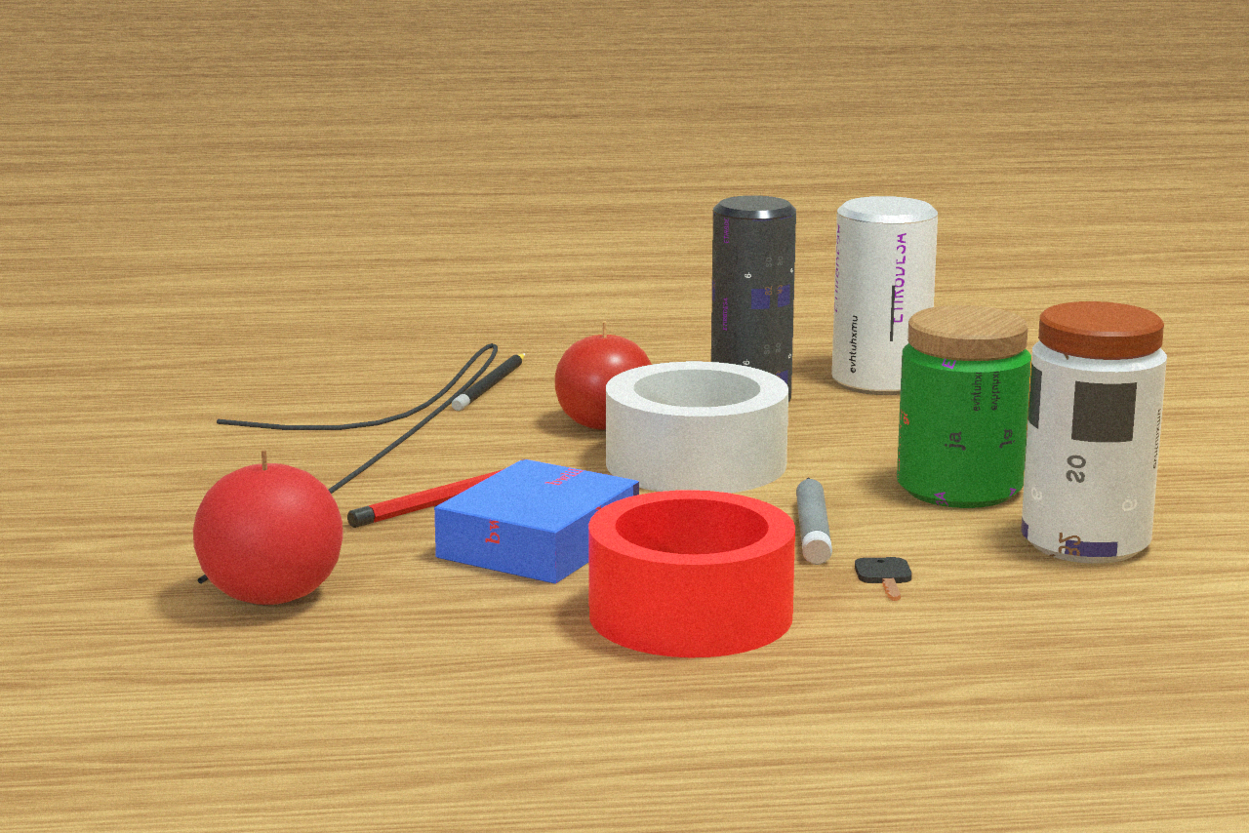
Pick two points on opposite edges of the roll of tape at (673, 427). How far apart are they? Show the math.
True size ~ 10.6 cm
Edges: (606, 427), (786, 427)
Apparent size = 786 - 606 = 180 px
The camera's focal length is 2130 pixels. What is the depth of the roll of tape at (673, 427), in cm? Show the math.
Depth = focal length * true size / apparent size = 2130 * 10.6 / 180 = 125.4 cm
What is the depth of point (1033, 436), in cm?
113.1
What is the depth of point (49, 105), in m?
2.47
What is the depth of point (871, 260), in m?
1.38
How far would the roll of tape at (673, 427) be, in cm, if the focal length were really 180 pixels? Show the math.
Depth = focal length * true size / apparent size = 180 * 10.6 / 180 = 10.6 cm
